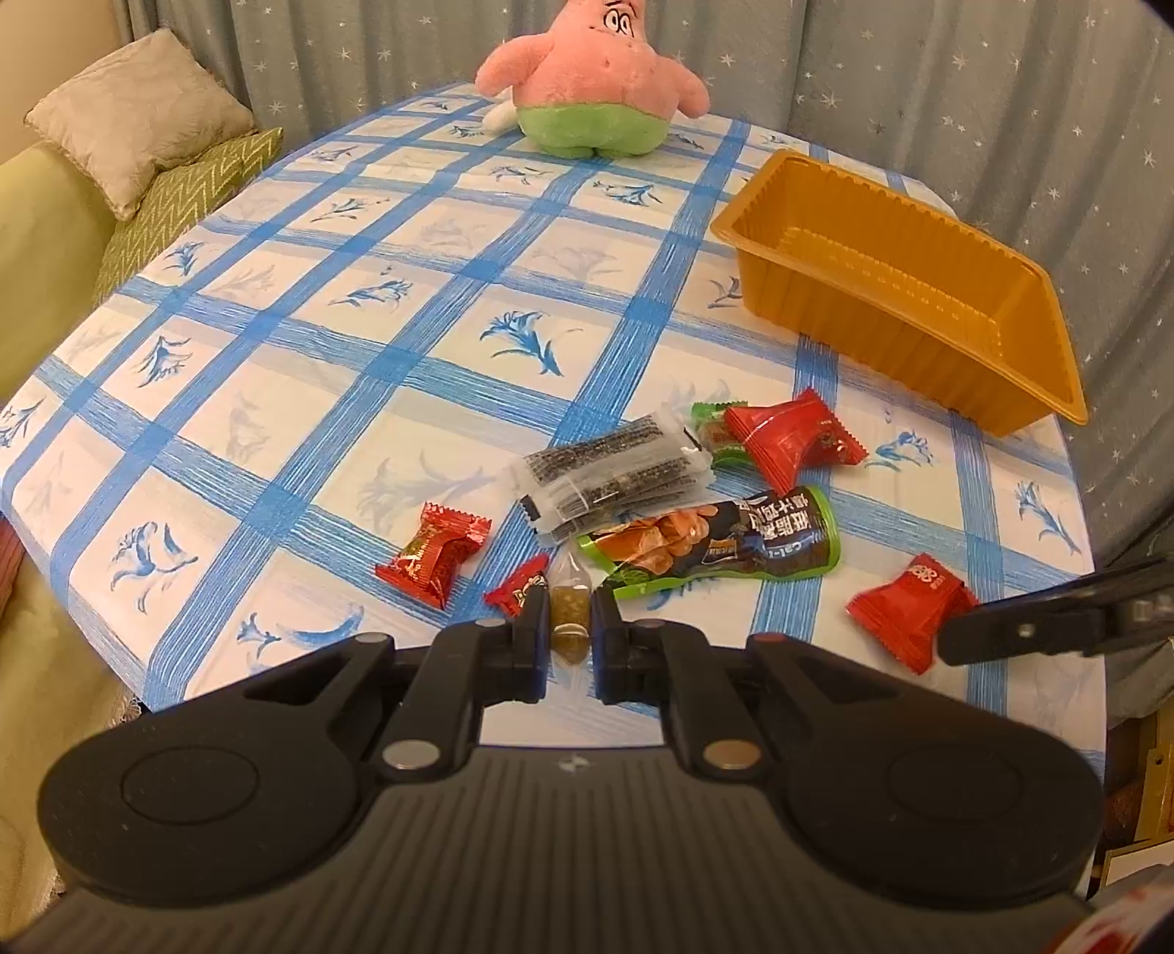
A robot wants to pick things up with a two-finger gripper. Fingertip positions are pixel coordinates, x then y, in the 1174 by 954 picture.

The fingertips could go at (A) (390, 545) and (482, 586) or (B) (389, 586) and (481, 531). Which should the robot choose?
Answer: A

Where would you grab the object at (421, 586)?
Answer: [[395, 539], [494, 581]]

